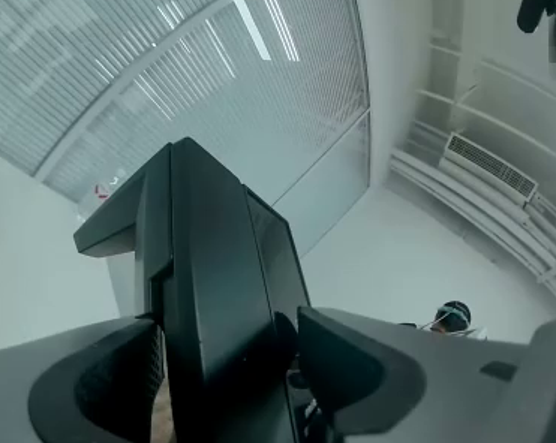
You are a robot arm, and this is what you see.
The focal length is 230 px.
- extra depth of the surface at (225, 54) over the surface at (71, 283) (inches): 7.6
